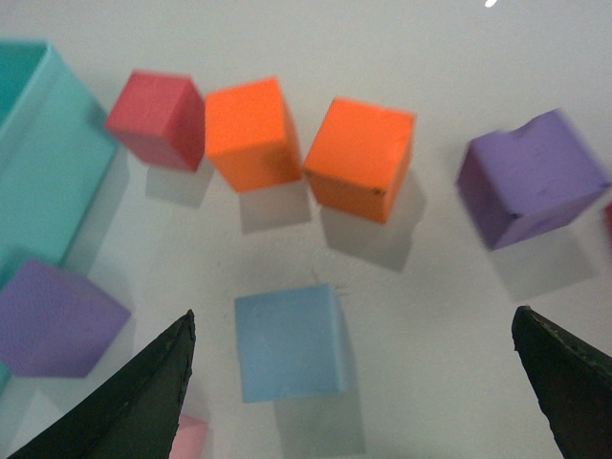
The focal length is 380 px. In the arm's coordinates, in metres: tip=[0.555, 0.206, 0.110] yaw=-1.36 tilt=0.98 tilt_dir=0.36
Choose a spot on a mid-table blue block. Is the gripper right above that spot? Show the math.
Mid-table blue block: pixel (290, 330)
Where the gripper would land: (373, 376)
Offset right in the image ≈ -0.043 m
Offset up in the image ≈ 0.020 m
Image right, in the arm's axes = (cos(yaw), sin(yaw)) = (cos(-1.36), sin(-1.36)) = (0.209, -0.978)
Image up, in the arm's axes = (-sin(yaw), cos(yaw)) = (0.978, 0.209)
Move = offset right · image right + offset up · image up = -0.043 · (0.209, -0.978) + 0.020 · (0.978, 0.209) = (0.011, 0.046) m
New position = tip + move = (0.555, 0.206) + (0.011, 0.046) = (0.566, 0.252) m
Distance to move = √(0.011² + 0.046²) = 0.047 m
Lined up (within 0.02 m)? 0.047 ≥ 0.02, so no
